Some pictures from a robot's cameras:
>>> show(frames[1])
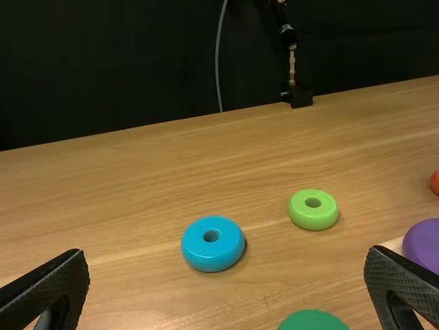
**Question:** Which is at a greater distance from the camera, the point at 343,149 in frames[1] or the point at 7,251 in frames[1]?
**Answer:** The point at 343,149 in frames[1], by depth.

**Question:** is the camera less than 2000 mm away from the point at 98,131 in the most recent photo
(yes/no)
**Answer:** yes

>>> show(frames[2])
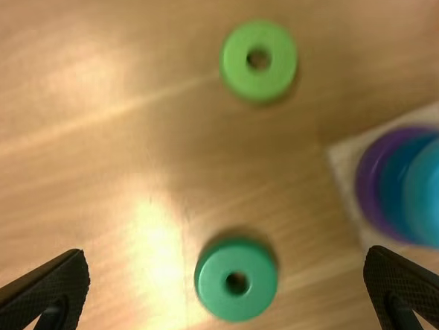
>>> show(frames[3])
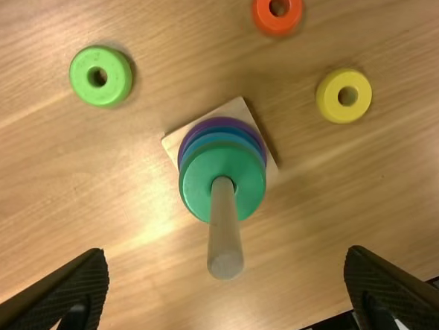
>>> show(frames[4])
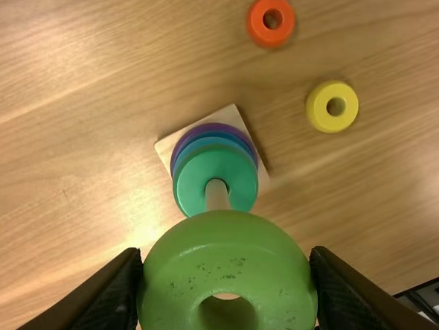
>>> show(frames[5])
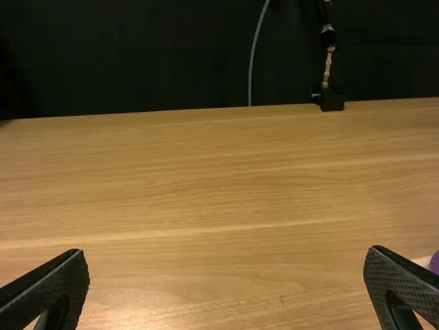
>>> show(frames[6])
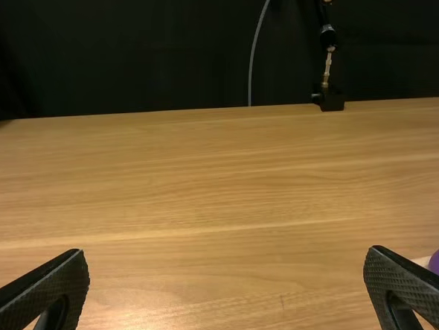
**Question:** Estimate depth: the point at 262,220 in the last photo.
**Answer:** Looks like 322 mm.

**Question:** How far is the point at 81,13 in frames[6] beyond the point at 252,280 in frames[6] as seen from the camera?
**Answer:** 320 mm more distance.

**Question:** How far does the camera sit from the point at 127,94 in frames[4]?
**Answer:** 273 mm from the camera.

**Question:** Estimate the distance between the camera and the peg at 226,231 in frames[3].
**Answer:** It's about 122 mm away.

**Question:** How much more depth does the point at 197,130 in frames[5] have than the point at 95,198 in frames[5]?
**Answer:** Around 158 mm deeper.

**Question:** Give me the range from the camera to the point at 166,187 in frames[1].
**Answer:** It's roughly 401 mm from the lens.

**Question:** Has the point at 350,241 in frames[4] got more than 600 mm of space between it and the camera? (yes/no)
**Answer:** no

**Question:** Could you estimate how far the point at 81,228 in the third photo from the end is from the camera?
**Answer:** Looks like 299 mm.

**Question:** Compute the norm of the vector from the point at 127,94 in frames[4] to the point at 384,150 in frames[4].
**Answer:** About 265 mm apart.

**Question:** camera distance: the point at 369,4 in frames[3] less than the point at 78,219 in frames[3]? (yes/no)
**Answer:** yes

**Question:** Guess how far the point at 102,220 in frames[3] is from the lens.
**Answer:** 303 mm, roughly.

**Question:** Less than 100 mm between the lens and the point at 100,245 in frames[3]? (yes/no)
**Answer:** no

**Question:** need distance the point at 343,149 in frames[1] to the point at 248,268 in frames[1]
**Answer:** ~257 mm

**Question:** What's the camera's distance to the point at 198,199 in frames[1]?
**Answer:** Approximately 372 mm.

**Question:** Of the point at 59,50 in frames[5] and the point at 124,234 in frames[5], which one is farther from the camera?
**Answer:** The point at 59,50 in frames[5] is the more distant one.

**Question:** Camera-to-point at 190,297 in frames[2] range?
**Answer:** 217 mm, roughly.

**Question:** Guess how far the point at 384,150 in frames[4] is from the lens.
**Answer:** 300 mm or so.

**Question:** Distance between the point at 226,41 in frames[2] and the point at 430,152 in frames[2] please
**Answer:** 132 mm

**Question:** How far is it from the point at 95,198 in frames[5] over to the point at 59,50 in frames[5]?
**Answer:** About 422 mm, straight-line.

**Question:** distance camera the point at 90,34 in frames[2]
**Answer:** It's about 202 mm away.

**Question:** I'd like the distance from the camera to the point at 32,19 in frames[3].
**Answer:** About 252 mm.

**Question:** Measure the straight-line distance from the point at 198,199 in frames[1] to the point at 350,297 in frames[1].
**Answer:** That's roughly 200 mm.

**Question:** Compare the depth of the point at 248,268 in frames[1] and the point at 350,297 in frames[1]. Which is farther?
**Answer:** The point at 248,268 in frames[1], it's more distant.

